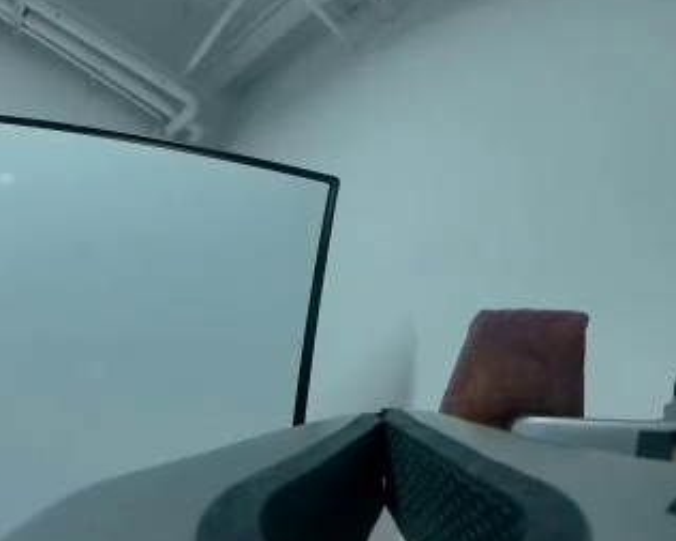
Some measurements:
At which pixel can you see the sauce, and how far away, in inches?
This photo doesn't show any sauce.
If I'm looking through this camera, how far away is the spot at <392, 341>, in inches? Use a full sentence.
The spot at <392, 341> appears at a camera distance of 36.6 inches.
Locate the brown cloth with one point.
<512, 366>
